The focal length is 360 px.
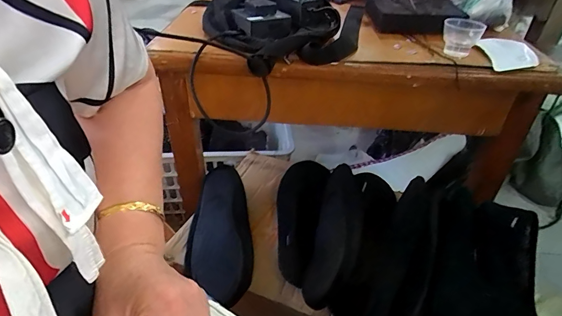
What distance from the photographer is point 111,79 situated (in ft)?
1.012

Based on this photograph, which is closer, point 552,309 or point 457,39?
point 457,39

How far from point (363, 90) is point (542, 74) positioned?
0.242 m

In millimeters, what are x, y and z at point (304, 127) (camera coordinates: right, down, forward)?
(97, -125, 1474)

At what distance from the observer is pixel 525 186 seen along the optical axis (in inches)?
44.08

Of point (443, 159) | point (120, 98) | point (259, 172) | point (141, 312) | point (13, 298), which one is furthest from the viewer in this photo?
point (443, 159)

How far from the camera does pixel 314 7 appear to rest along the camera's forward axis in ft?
1.882

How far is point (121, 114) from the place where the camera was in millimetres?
330

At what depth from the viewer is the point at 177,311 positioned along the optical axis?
243 millimetres

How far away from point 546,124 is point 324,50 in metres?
0.970

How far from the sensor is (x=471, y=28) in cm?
51.9

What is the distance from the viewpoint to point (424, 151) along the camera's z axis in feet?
3.743

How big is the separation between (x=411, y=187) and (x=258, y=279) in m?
0.286

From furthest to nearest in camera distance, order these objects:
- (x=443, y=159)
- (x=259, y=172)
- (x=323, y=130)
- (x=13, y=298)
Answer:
(x=323, y=130), (x=443, y=159), (x=259, y=172), (x=13, y=298)

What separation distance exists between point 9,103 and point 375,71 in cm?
45.7

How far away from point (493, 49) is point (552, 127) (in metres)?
0.785

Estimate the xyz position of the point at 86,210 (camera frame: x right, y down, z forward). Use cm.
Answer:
(-10.9, 3.0, 20.0)

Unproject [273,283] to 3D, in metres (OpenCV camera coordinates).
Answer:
(-0.011, 0.202, 0.568)

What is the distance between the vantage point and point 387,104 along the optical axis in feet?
1.799

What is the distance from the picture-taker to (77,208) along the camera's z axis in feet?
0.635

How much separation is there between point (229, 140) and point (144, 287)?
759 mm

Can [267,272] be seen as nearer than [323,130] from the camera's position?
Yes
